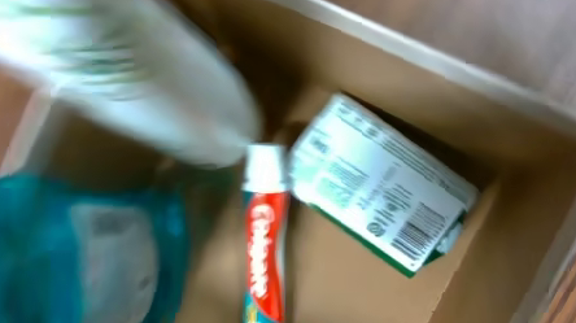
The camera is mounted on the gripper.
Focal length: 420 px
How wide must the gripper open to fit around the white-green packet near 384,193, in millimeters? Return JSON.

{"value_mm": 55}

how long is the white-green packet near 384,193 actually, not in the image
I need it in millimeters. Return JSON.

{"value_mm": 93}

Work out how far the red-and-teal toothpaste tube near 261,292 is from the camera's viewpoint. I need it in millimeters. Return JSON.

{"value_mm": 218}

